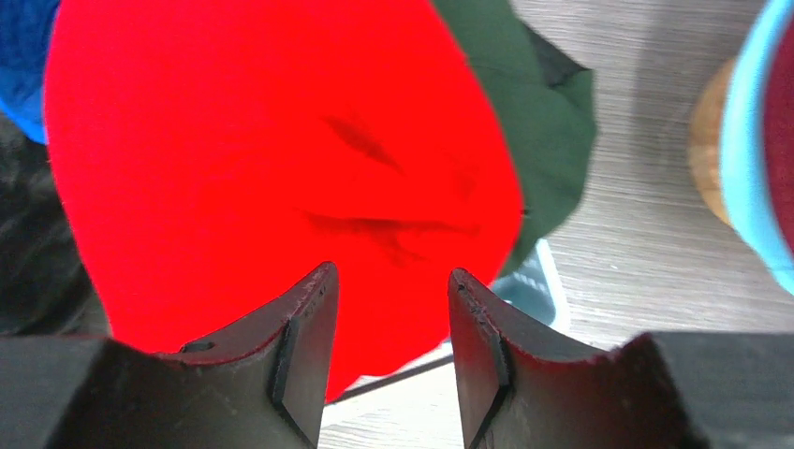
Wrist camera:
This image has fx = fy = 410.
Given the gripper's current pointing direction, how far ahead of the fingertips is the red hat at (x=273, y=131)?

Roughly 2.4 in.

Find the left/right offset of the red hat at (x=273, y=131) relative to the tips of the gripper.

Close to 2.0 in left.

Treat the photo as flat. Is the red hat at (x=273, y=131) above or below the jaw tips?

The red hat at (x=273, y=131) appears above the jaw tips in the photo.

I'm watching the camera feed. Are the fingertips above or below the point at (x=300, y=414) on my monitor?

In the image, the fingertips are above the point at (x=300, y=414).

